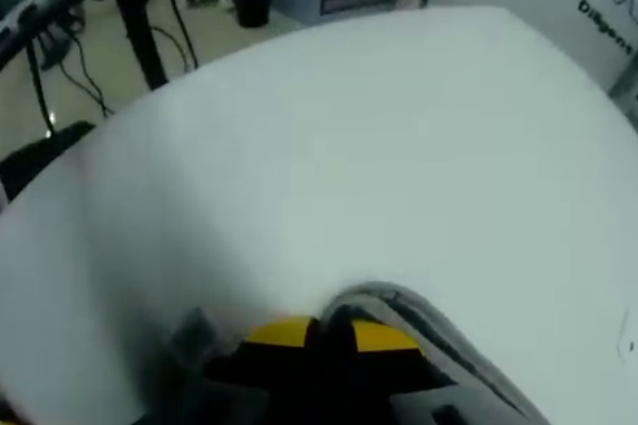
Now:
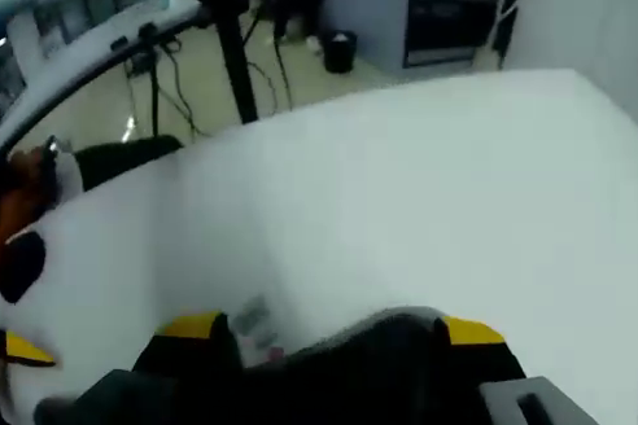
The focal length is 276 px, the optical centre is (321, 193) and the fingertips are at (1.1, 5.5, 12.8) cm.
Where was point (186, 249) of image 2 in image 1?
[109, 252]
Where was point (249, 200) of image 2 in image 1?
[162, 179]
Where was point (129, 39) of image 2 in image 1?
[11, 29]
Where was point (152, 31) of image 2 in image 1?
[33, 13]
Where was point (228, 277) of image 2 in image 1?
[159, 276]
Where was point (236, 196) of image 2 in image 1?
[147, 177]
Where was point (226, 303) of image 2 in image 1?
[165, 311]
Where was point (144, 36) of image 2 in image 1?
[25, 21]
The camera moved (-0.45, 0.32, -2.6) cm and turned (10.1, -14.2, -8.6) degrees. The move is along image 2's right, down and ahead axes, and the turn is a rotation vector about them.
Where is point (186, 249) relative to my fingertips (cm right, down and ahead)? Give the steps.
Match in image 1: (109, 252)
Lens distortion: too large to triangulate
Depth ≈ 18.2 cm
Right of the camera ≈ -10.0 cm
Down from the camera ≈ 4.1 cm
From the fingertips = (right, down, depth) − fingertips = (-10.0, 4.1, 18.2) − (1.1, 5.5, 12.8) = (-11.1, -1.4, 5.4) cm
Between the fingers? no
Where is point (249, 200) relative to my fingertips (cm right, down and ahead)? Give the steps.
Match in image 1: (162, 179)
Lens distortion: too large to triangulate
Depth ≈ 20.9 cm
Right of the camera ≈ -5.6 cm
Down from the camera ≈ 0.5 cm
From the fingertips = (right, down, depth) − fingertips = (-5.6, 0.5, 20.9) − (1.1, 5.5, 12.8) = (-6.7, -5.0, 8.1) cm
Between the fingers? no
